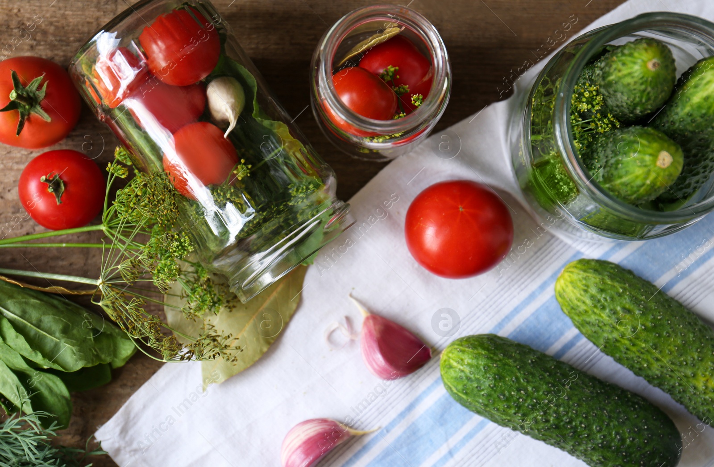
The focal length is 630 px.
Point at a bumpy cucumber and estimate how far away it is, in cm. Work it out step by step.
Pixel: (634, 162)
Opposite edges: (583, 160), (682, 165)
Apparent size = sqrt((682 - 583)**2 + (165 - 160)**2) = 99 px
Real size ~ 4.1 cm
Distance = focal length * real size / apparent size = 630 * 4.1 / 99 = 26.1 cm
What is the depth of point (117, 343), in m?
0.336
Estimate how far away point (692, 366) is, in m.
0.312
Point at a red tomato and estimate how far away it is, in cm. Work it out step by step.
Pixel: (458, 229)
Opposite edges: (404, 226), (512, 231)
Apparent size = sqrt((512 - 404)**2 + (231 - 226)**2) = 108 px
Real size ~ 5.5 cm
Distance = focal length * real size / apparent size = 630 * 5.5 / 108 = 32.1 cm
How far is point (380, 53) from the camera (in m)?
0.310
